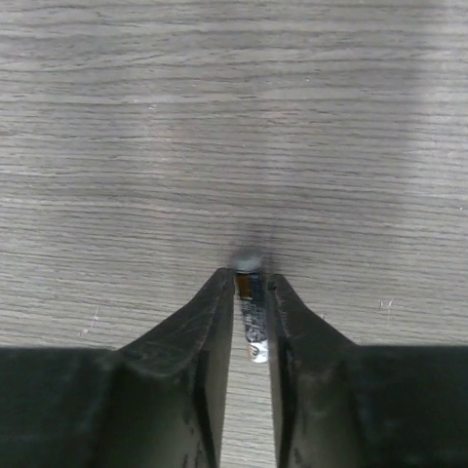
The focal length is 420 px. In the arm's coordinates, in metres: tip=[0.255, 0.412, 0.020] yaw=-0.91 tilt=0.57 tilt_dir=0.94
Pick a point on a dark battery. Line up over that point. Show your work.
Dark battery: pixel (251, 302)
Spot straight below the gripper: (249, 279)
Error right in the picture ≈ 0.000 m
Error up in the picture ≈ -0.008 m
Picture right, in the arm's axes = (cos(yaw), sin(yaw)) = (cos(-0.91), sin(-0.91)) = (0.614, -0.790)
Picture up, in the arm's axes = (-sin(yaw), cos(yaw)) = (0.790, 0.614)
Move = error right × picture right + error up × picture up = 0.000 × (0.614, -0.790) + (-0.008) × (0.790, 0.614) = (-0.006, -0.005) m
Goal = tip + move = (0.255, 0.412) + (-0.006, -0.005) = (0.249, 0.407) m
Distance to move = √((-0.006)² + (-0.005)²) = 0.008 m
Lined up before the move (within 0.02 m)? 0.008 < 0.02, so yes
